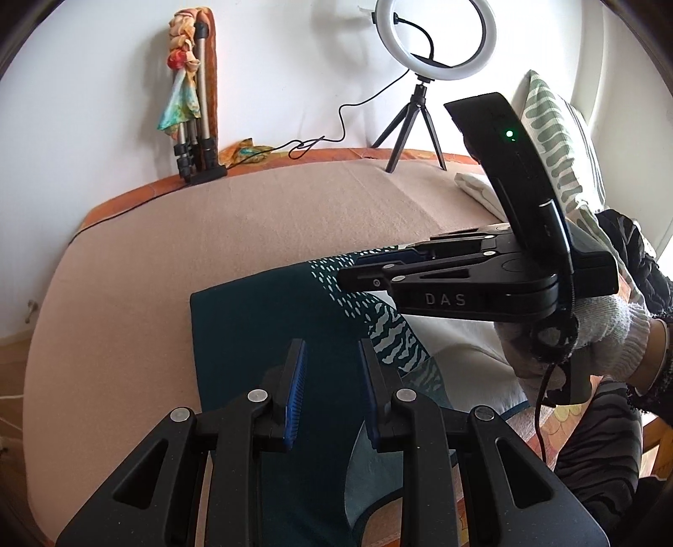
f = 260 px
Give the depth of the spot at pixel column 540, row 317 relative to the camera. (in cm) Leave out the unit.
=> 7.9
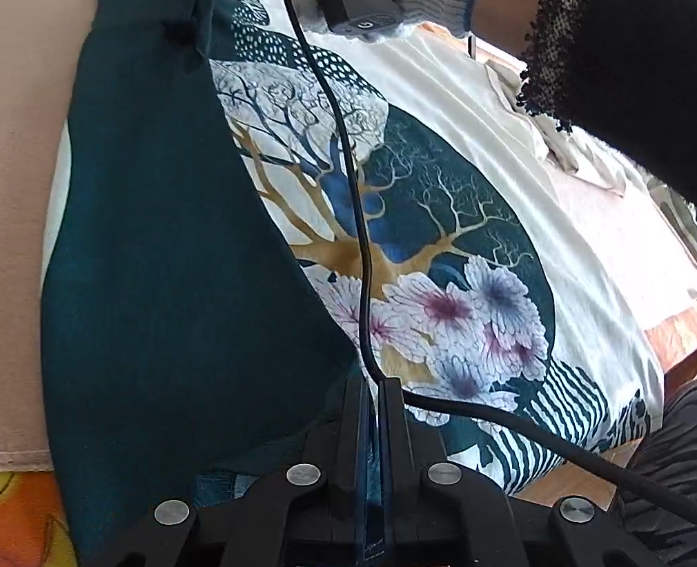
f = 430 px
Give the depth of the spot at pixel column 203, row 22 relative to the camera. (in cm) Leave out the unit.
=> 24.8
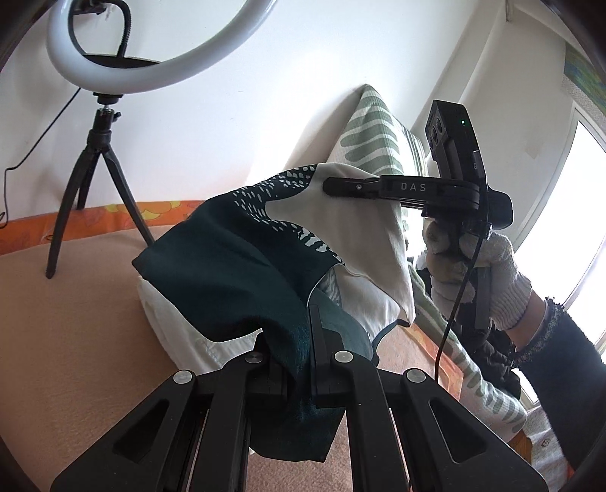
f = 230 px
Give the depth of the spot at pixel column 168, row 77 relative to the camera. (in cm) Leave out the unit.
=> 16.7
